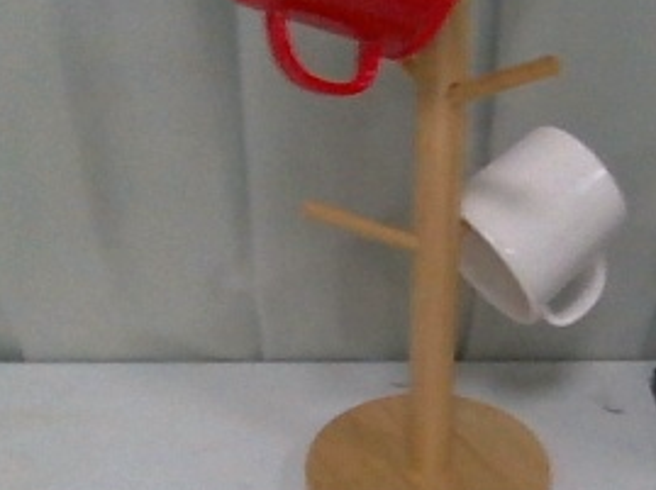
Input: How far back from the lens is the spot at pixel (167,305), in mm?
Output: 575 mm.
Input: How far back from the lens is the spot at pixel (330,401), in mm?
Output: 567 mm.
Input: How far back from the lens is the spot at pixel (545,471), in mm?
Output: 485 mm.
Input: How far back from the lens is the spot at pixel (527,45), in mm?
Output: 473 mm.
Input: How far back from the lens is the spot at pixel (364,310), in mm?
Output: 573 mm.
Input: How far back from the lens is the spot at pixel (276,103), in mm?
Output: 491 mm.
